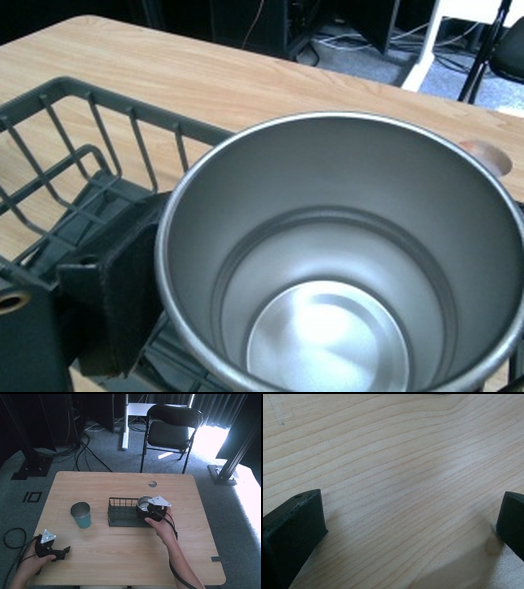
pixel (349, 46) further from lens than pixel (357, 98) -> Yes.
How distant is pixel (357, 98) from pixel (349, 46)? A rough figure will do. Don't use digits. -> One hundred sixty-seven centimetres.
Where along the depth axis is pixel (171, 152), counting from the camera? A rough figure will do. Don't use digits. -> Thirty centimetres.
